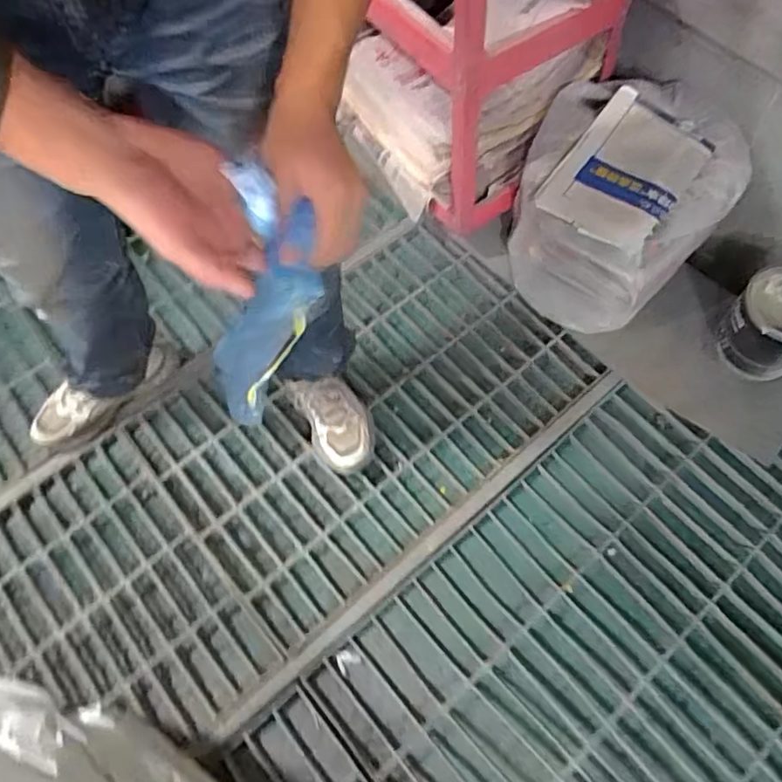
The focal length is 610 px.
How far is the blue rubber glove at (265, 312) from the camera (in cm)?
51.8
